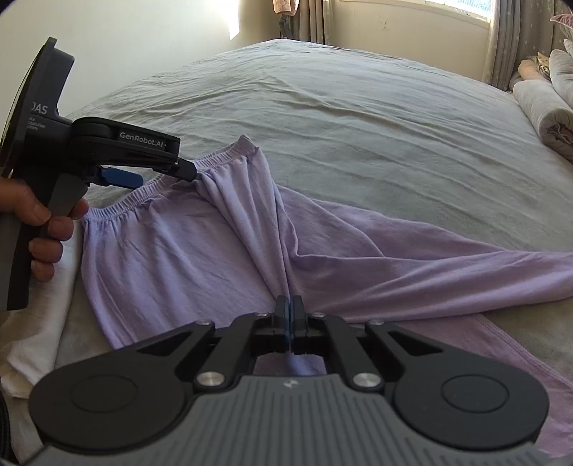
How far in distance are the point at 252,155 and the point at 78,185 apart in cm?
17.2

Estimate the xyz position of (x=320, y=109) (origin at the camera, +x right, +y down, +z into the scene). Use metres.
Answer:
(0.053, -0.217, 0.414)

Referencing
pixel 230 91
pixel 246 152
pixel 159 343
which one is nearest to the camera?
pixel 159 343

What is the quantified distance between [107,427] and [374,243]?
168mm

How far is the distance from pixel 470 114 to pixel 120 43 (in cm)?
176.8

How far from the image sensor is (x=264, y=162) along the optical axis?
253 millimetres

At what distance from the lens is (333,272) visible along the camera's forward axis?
0.514 feet

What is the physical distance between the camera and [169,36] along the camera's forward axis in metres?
1.280

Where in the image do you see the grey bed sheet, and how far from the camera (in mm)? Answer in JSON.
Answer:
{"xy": [358, 118], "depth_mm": 384}

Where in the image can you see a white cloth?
(39,340)

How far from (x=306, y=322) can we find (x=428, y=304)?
0.083 m

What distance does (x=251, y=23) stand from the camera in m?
1.764

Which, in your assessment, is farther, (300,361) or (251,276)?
(251,276)

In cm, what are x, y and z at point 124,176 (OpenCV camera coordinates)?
(-18.0, -6.6, 24.5)

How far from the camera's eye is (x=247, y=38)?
72.05 inches

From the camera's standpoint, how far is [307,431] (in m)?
0.043

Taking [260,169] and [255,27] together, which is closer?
[260,169]

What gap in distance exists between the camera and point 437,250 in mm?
165

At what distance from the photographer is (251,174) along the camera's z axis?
240 millimetres
